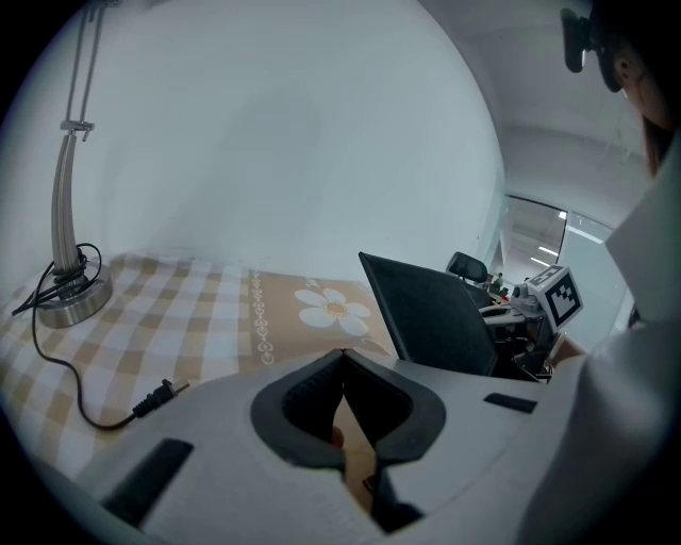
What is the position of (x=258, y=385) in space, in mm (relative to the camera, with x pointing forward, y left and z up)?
(57, 37, -51)

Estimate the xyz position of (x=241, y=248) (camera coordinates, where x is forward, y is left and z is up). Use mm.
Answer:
(352, 243, 54)

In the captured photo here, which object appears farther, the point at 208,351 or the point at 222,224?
the point at 222,224

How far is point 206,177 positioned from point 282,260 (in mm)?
271

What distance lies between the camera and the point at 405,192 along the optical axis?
1.830 ft

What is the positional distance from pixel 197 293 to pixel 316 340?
22.8 centimetres

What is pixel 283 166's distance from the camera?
13.00 inches

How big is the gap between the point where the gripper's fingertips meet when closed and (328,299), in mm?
265

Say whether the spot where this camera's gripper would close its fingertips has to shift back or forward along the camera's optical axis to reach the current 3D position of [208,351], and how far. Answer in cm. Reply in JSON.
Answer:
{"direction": "forward", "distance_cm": 3.6}

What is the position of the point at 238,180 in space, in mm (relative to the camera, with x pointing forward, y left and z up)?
(293, 226, 201)

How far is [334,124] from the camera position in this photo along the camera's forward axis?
338 millimetres

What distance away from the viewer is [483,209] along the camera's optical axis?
3.786 feet

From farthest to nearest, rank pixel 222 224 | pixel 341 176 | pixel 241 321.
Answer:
pixel 341 176 > pixel 222 224 > pixel 241 321

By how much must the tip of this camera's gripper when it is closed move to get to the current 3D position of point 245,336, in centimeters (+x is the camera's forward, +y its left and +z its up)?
(8.2, 13.9, -3.8)

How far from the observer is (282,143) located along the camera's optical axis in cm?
30.4

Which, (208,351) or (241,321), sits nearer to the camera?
(208,351)

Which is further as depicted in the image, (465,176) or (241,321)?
(465,176)

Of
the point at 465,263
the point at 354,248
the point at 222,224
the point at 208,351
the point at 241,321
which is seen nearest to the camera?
the point at 208,351

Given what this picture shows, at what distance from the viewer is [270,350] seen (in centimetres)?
18.8

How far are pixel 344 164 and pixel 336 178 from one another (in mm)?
47

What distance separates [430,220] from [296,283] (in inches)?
27.52

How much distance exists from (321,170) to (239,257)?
305 mm

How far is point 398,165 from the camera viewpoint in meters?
0.492

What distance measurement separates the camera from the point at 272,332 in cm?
22.0

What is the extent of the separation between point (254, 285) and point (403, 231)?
58.0cm

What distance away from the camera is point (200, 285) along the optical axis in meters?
0.248

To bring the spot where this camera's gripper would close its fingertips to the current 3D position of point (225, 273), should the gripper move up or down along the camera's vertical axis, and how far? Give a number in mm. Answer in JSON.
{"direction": "up", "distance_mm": 48}
